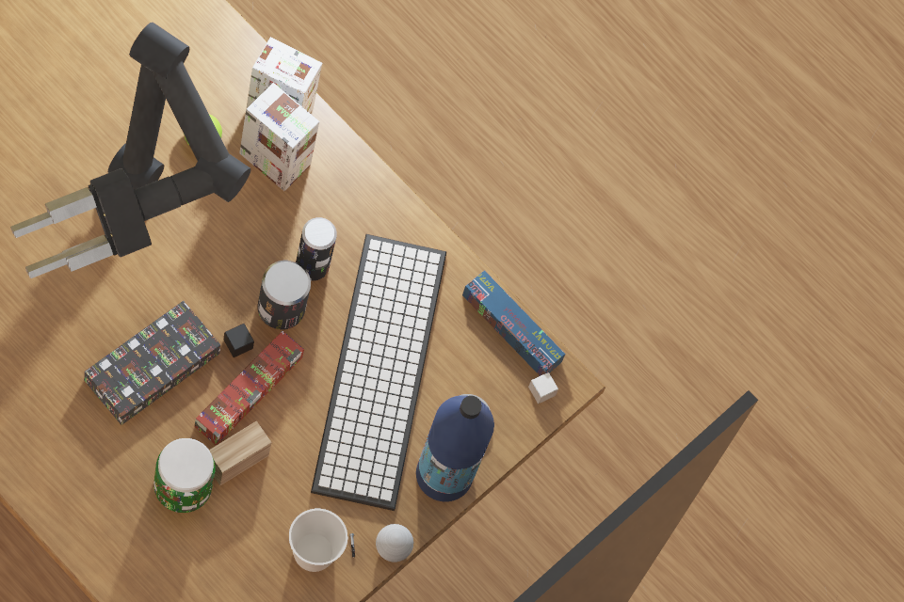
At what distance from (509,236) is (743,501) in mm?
655

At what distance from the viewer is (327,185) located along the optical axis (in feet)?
15.693

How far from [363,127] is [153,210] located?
1.369 metres

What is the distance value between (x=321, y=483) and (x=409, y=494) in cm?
13.6

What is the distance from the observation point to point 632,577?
4997 millimetres

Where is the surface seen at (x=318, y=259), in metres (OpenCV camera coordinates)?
(-0.203, -0.064, 4.634)

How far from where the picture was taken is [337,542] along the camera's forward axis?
14.864ft

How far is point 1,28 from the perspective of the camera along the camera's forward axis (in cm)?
481.3

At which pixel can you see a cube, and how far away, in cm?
(543, 388), 466.9 cm

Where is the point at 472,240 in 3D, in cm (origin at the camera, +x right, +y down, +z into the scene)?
(3.7, -11.2, 561.6)

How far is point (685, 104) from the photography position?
18.955 feet

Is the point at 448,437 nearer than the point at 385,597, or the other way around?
the point at 448,437

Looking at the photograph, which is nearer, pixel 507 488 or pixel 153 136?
pixel 153 136

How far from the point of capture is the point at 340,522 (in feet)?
14.761

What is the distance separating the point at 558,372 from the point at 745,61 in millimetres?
1314

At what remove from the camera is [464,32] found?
5775mm

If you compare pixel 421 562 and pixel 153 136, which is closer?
pixel 153 136

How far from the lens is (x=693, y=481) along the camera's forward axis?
454.0cm
